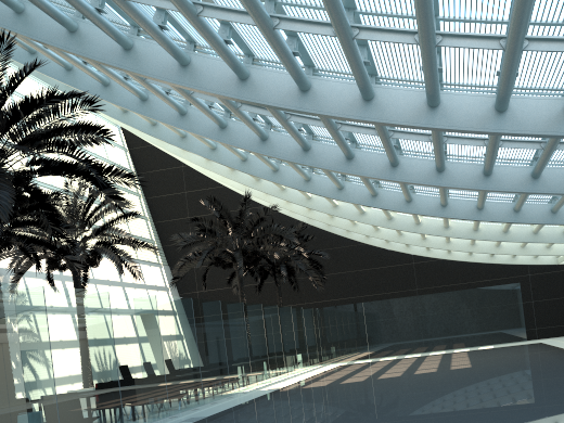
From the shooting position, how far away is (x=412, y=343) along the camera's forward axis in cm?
4276

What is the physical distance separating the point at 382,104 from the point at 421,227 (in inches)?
719

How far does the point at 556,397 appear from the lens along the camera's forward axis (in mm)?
14479

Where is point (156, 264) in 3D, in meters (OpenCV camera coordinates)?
(-5.93, 2.52, 44.69)

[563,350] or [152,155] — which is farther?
[152,155]

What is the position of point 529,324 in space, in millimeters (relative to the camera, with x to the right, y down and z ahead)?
(11358, 5218, 43197)

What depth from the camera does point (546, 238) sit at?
31.2 meters

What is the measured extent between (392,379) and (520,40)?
1616 centimetres

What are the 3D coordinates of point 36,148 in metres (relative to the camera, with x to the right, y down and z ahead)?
(-3.60, -0.91, 14.02)

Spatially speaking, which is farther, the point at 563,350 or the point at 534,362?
the point at 563,350

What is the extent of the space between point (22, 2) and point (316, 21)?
20.1 ft

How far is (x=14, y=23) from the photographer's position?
15.4 metres

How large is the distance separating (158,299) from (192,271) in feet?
85.1

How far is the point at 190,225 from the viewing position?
46.7 meters

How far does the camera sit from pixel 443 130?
14095 millimetres

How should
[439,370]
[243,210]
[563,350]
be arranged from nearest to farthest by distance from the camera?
[439,370]
[563,350]
[243,210]

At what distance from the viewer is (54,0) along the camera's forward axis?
1532cm

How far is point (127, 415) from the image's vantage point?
57.4ft

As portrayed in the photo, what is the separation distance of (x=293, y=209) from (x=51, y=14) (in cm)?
2518

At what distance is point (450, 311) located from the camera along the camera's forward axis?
42616 millimetres

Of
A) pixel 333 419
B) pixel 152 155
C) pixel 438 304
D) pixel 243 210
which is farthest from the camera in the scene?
pixel 152 155

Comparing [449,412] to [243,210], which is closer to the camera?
[449,412]

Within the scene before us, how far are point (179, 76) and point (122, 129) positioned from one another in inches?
1328
